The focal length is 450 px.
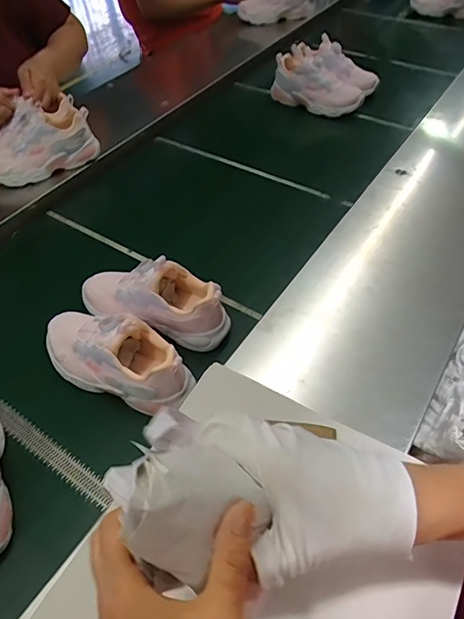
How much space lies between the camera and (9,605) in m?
0.457

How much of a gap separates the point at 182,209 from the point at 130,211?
16.4 cm

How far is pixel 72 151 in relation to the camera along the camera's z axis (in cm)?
85.0

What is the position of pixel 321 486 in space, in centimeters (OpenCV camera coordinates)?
(5.0, 9.9, 25.1)

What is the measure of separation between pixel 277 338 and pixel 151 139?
65.9cm

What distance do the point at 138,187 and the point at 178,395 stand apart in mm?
728

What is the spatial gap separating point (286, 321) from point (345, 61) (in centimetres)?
75.3

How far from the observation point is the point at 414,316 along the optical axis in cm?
62.7

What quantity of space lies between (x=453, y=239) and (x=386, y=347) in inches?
9.69

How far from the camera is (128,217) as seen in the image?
1.192m

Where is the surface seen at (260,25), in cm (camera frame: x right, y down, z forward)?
(8.7, -87.8, 139.5)

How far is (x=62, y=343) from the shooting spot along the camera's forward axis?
0.589 meters

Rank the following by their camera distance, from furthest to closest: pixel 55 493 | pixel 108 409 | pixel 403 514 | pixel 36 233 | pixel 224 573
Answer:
1. pixel 36 233
2. pixel 108 409
3. pixel 55 493
4. pixel 403 514
5. pixel 224 573

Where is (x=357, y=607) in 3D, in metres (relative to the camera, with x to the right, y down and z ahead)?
(0.098, 0.233, 0.352)

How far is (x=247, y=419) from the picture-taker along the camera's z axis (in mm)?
287

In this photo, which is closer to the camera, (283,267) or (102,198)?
(283,267)

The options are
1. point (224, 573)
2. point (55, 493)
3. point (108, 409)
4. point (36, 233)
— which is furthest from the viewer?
point (36, 233)

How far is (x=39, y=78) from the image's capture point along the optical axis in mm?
853

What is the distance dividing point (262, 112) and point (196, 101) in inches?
7.38

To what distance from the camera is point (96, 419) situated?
2.278 feet

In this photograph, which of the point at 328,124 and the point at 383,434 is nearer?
the point at 383,434

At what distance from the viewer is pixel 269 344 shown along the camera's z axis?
0.599 meters

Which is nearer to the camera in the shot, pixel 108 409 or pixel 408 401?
pixel 408 401
